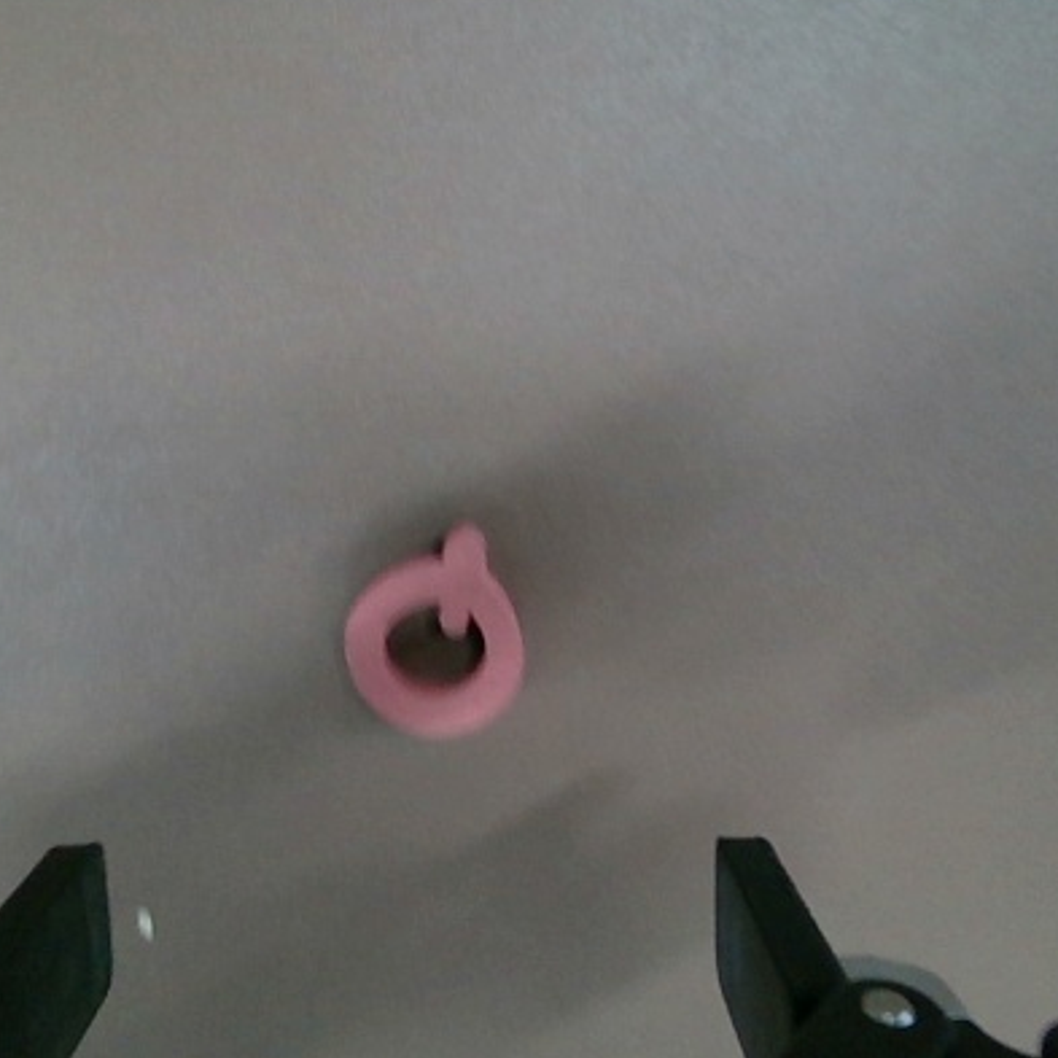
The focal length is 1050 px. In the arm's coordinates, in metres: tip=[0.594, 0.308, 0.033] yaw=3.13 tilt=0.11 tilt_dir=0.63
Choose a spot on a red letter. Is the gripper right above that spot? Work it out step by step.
Red letter: pixel (432, 644)
Going straight down, the gripper lands at: (439, 754)
Gap right in the picture ≈ -0.001 m
Gap up in the picture ≈ 0.023 m
Picture right, in the arm's axes = (cos(yaw), sin(yaw)) = (cos(3.13), sin(3.13)) = (-1.000, 0.012)
Picture up, in the arm's axes = (-sin(yaw), cos(yaw)) = (-0.012, -1.000)
Move = gap right · picture right + gap up · picture up = -0.001 · (-1.000, 0.012) + 0.023 · (-0.012, -1.000) = (0.001, -0.023) m
New position = tip + move = (0.594, 0.308) + (0.001, -0.023) = (0.595, 0.285) m
Distance to move = √(0.001² + (-0.023)²) = 0.023 m
Lined up (within 0.02 m)? 0.023 ≥ 0.02, so no
